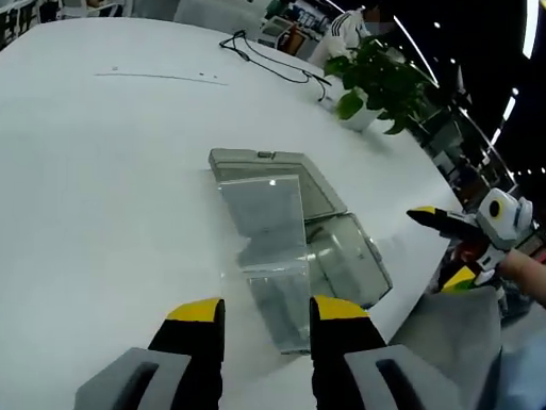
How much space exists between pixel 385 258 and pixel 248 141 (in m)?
0.30

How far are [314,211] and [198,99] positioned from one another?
0.28m

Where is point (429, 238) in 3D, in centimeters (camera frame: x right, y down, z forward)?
(43.9, 9.4, 51.4)

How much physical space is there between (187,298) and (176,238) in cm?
5.9

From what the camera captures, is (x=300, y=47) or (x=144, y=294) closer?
(x=144, y=294)

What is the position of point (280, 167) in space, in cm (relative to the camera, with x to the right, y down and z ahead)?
(1.0, -5.1, 30.4)

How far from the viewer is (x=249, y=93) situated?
1.518 ft

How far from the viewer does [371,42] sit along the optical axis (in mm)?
509

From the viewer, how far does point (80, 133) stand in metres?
0.20

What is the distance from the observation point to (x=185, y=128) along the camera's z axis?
0.29 m

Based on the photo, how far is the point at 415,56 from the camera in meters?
3.55

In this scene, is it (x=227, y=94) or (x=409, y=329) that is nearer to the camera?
(x=409, y=329)

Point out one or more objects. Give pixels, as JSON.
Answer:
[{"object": "clear divider", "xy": [265, 255]}]

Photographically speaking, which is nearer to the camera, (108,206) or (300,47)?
(108,206)

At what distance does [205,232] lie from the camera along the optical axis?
0.22 m

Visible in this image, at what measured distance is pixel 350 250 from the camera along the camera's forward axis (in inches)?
11.25

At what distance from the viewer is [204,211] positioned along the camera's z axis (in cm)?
23.3

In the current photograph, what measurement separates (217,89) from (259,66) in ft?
1.06
